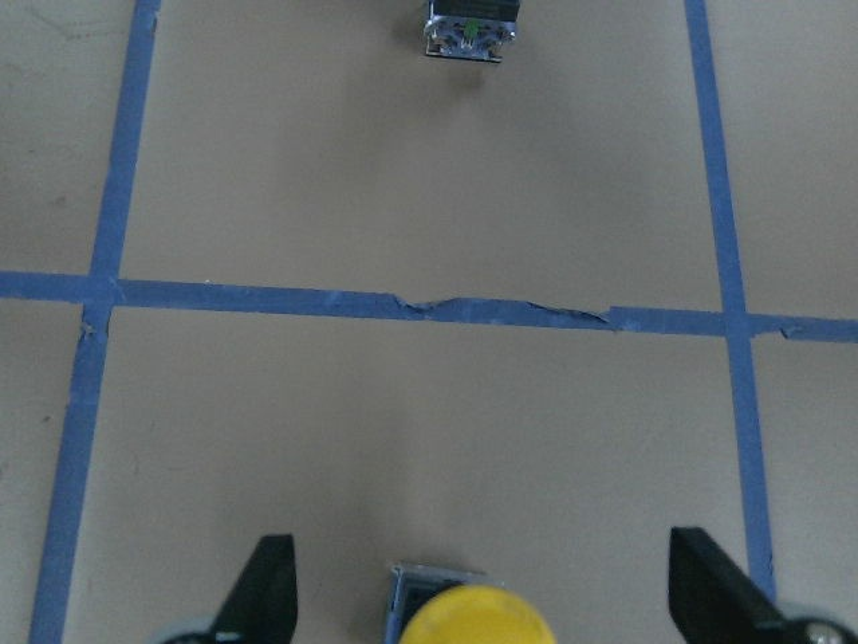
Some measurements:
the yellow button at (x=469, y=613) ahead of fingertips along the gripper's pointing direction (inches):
1
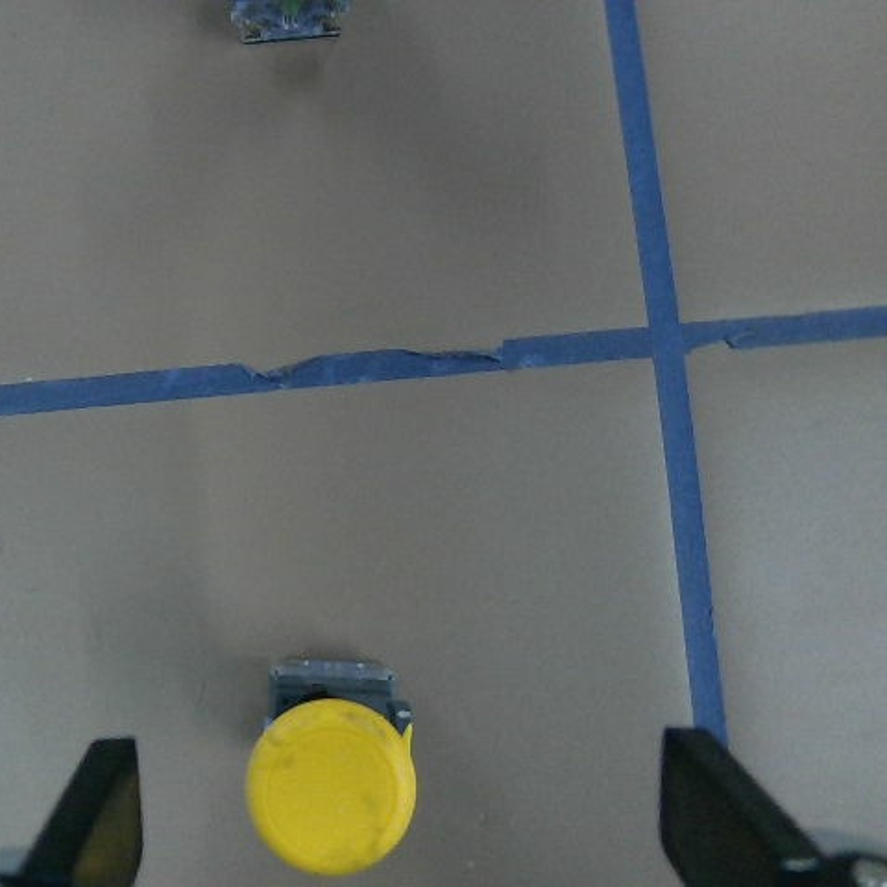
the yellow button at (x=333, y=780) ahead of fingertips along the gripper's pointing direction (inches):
1
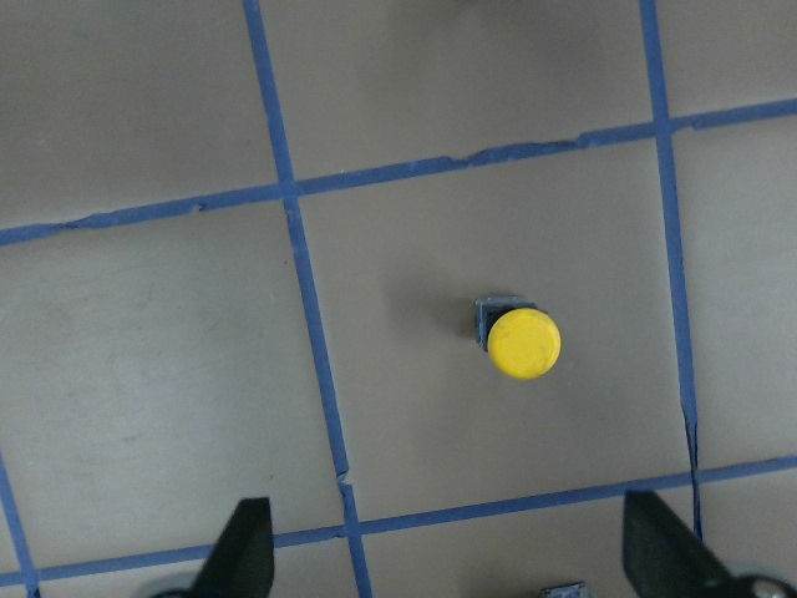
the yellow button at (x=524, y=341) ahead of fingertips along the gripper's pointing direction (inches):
6
